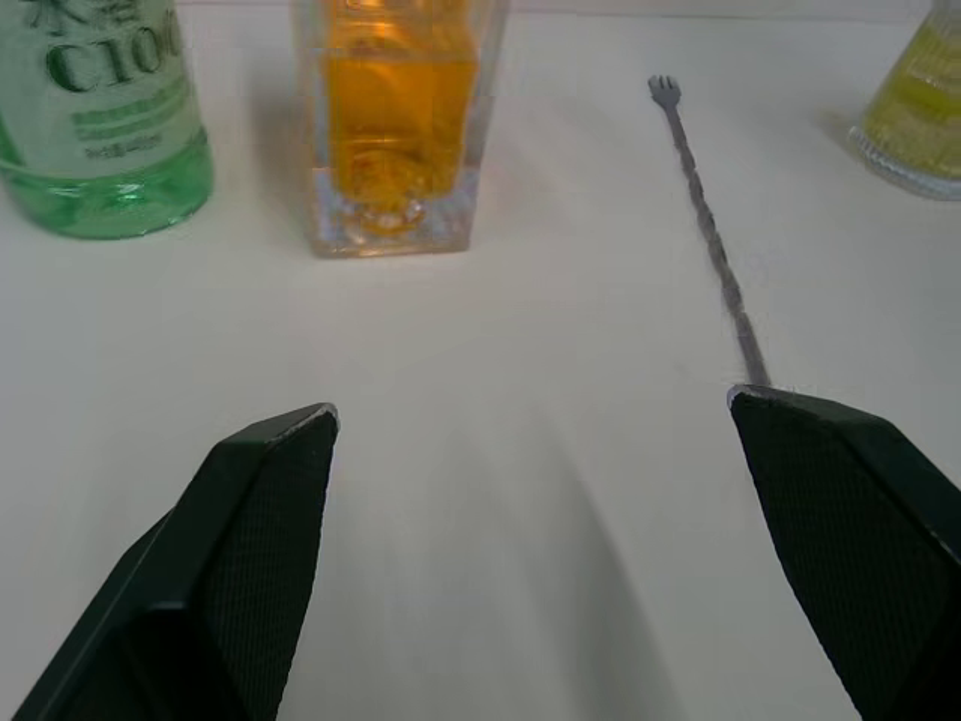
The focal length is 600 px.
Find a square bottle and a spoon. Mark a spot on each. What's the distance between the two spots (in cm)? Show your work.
Square bottle: at (394, 120), depth: about 16.9 cm
Spoon: at (707, 226), depth: about 23.7 cm
Offset in the image plane: about 11.7 cm
Depth offset = 23.7 - 16.9 = 6.8 cm
Total distance = sqrt(offset in the image plane^2 + depth offset^2) = sqrt(11.7^2 + 6.8^2) = 13.5 cm
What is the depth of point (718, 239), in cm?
23.2
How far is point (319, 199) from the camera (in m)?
0.186
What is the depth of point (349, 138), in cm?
17.3
